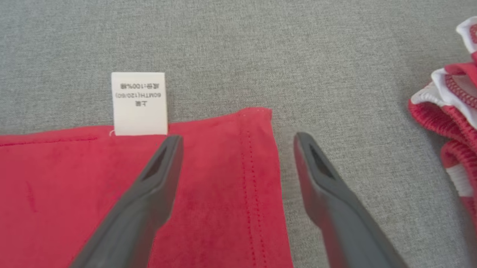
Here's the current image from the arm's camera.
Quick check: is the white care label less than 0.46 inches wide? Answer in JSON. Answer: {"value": false}
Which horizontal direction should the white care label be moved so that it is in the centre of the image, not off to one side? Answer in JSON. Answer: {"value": "right"}
